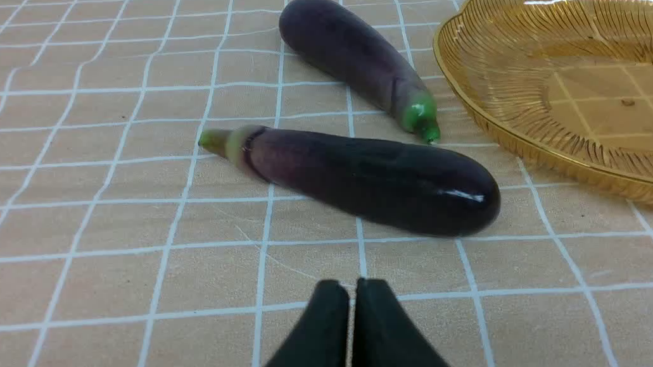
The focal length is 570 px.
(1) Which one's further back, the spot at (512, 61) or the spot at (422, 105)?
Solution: the spot at (512, 61)
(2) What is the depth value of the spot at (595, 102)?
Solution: roughly 35.6 cm
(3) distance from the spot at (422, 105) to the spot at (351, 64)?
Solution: roughly 6.1 cm
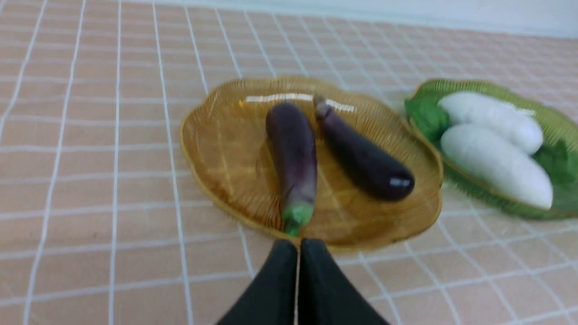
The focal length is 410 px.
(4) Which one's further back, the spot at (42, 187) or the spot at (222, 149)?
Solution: the spot at (222, 149)
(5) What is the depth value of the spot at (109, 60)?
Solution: roughly 46.6 cm
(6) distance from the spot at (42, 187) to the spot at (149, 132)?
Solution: roughly 10.6 cm
